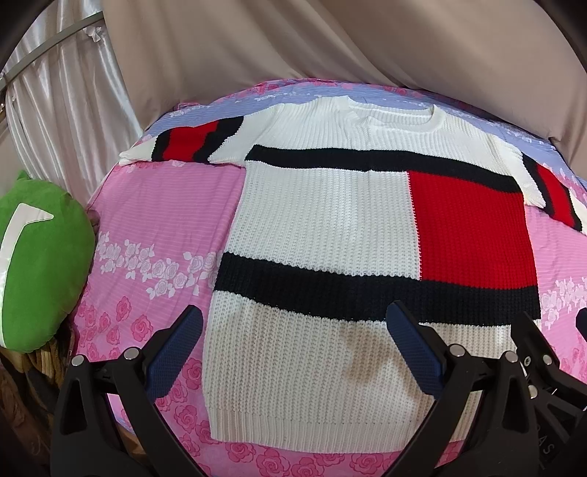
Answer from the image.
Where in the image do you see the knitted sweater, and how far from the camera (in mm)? (323, 235), 256 mm
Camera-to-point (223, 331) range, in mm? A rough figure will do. 209 mm.
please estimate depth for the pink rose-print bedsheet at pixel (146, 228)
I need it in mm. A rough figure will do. 313 mm.
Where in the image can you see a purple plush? Purple plush not visible.
